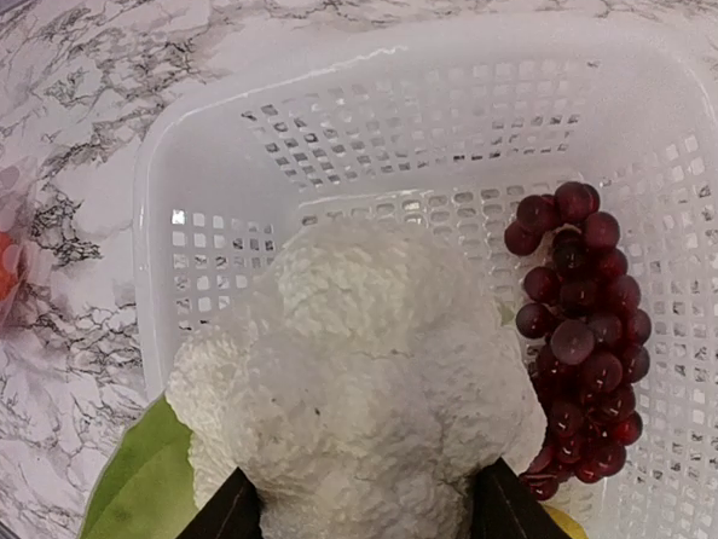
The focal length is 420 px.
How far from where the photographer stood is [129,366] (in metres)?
0.288

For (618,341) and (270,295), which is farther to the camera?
(618,341)

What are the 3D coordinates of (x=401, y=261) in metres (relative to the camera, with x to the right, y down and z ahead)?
(0.009, -0.002, 0.091)

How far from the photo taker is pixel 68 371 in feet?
0.997

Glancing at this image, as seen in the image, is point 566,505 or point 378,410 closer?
point 378,410

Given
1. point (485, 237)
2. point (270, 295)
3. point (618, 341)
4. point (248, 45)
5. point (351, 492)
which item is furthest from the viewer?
point (248, 45)

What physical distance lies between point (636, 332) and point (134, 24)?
17.77 inches

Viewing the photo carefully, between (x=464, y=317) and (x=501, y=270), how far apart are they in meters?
0.152

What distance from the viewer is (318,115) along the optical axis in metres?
0.179

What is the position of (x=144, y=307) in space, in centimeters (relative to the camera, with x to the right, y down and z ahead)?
(-9.4, 1.7, 16.5)

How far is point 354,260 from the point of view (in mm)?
93

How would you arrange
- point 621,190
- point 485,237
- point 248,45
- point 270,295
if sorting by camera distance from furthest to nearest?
point 248,45
point 485,237
point 621,190
point 270,295

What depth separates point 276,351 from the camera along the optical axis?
87mm

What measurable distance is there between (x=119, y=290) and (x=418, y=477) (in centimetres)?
29.6

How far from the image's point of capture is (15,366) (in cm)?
32.3

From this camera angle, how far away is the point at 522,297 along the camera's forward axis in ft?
0.749

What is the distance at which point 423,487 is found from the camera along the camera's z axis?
0.077 m

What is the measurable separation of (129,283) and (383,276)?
10.68 inches

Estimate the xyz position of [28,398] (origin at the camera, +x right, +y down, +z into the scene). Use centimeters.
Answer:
(-33.6, 13.1, 31.7)

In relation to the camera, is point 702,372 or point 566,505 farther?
point 566,505

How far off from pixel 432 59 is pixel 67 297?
13.53 inches

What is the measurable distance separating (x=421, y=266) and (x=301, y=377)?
0.116ft

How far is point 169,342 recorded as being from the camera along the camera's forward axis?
0.549 feet
